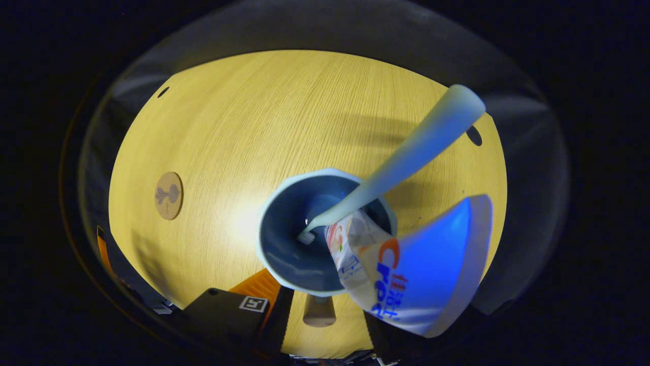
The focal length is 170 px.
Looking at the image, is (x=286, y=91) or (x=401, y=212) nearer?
(x=401, y=212)

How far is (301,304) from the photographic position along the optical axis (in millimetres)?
159

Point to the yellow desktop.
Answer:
(264, 127)

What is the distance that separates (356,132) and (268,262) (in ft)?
0.633

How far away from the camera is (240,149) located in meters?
0.191

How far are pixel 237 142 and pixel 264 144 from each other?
4.3cm

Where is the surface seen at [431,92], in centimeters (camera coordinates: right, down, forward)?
(22.1, -22.2, 22.8)

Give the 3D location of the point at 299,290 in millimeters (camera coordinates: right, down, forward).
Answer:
(-15, 66, 74)

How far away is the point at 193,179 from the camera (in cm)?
18.1

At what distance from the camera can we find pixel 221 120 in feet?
0.649

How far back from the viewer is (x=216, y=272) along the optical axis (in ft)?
0.525

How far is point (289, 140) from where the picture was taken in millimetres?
196

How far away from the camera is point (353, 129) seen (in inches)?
7.96

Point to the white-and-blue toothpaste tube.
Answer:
(411, 279)

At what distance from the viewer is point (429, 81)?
236 millimetres

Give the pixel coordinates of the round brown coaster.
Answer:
(168, 188)

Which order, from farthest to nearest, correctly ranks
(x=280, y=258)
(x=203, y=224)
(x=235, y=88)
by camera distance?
(x=235, y=88), (x=203, y=224), (x=280, y=258)

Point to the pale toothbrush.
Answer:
(406,152)

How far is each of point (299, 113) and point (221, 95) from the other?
0.173 metres

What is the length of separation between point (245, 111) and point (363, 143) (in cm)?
18.4

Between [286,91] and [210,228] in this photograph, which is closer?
[210,228]

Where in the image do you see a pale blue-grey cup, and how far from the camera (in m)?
[271, 239], 0.095 m
